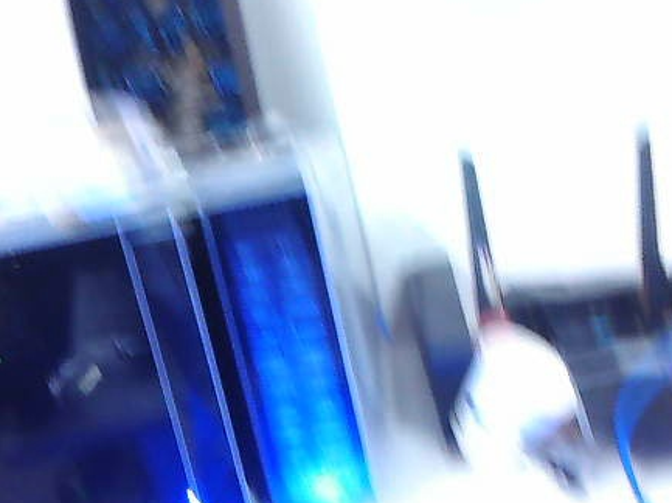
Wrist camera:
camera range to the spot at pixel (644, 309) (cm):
62.2
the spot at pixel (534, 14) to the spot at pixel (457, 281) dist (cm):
32.9
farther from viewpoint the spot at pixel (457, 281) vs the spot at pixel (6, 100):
spot at pixel (6, 100)
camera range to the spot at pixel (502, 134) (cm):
86.9
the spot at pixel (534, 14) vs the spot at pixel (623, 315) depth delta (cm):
20.3
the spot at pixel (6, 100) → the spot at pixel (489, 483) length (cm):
89.8
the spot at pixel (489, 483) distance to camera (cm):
55.8
